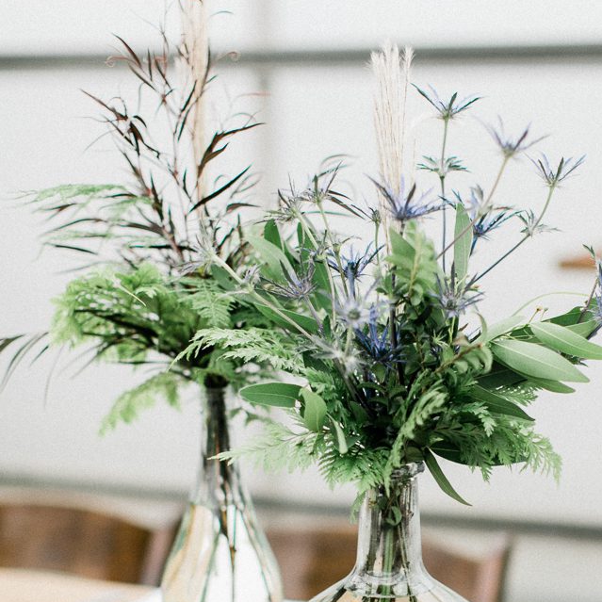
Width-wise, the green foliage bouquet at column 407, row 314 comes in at 28 centimetres.
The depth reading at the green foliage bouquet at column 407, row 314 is 137 centimetres.
